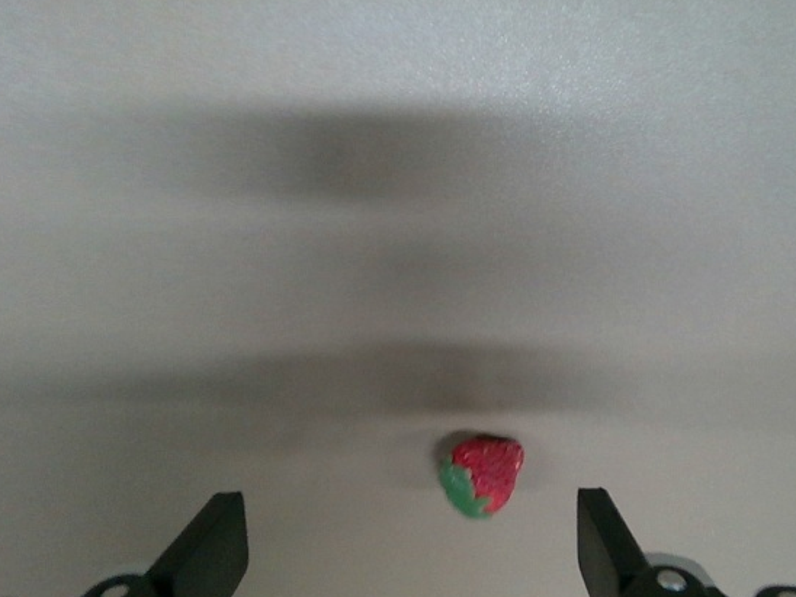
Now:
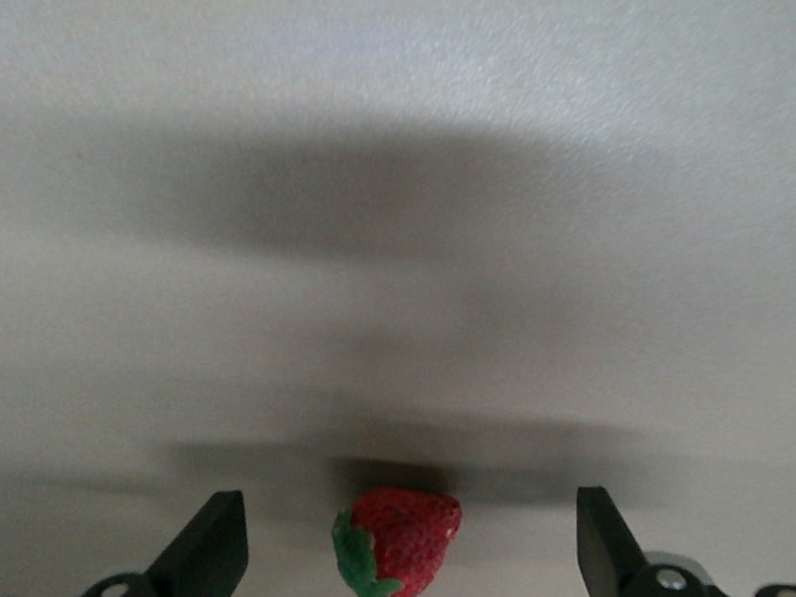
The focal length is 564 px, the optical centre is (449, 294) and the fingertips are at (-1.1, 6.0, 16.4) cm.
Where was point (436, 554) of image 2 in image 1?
[510, 481]
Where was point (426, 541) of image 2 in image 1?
[503, 472]
